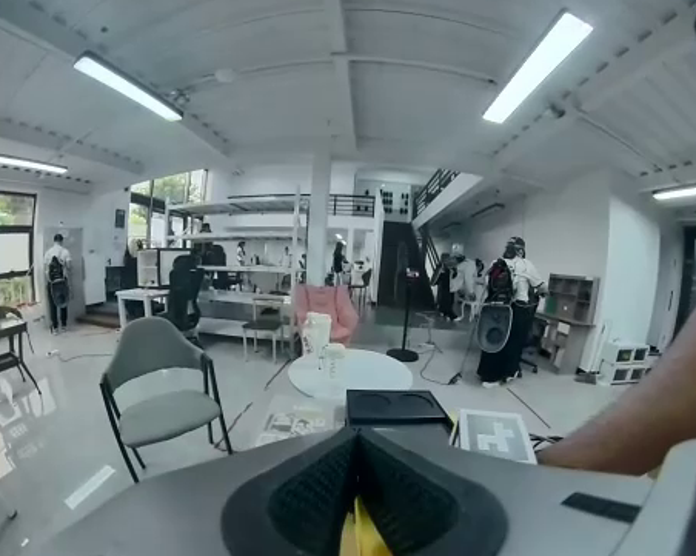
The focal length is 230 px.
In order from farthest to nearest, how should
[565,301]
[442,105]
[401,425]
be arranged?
[565,301]
[442,105]
[401,425]

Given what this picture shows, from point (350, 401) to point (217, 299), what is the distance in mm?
2873

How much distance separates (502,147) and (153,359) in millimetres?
4049

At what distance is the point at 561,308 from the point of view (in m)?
2.59

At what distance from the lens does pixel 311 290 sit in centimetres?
274.9

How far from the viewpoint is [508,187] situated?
3.67 meters

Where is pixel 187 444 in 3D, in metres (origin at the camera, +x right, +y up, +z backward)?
(-1.036, -1.008, -1.073)

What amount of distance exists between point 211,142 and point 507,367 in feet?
15.09

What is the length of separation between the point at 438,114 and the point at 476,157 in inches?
41.48

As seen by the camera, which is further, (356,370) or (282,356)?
(282,356)

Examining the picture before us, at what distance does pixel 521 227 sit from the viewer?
3.83 m

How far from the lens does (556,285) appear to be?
9.095ft

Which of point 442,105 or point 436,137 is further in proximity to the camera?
point 436,137

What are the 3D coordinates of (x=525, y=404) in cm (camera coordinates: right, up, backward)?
(164.2, -110.8, -161.1)

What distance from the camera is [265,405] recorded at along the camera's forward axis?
5.261ft

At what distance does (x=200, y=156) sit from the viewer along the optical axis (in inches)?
127.75

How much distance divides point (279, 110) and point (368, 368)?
2.96m

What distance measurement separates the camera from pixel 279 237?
112.51 inches

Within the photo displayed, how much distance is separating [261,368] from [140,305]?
2262 mm

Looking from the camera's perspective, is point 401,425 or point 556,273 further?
point 556,273

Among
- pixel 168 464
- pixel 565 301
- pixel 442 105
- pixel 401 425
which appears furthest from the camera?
pixel 565 301

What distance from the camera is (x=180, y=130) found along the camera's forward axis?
2392mm

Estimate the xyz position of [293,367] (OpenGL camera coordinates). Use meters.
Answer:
(-0.227, -0.362, -0.894)
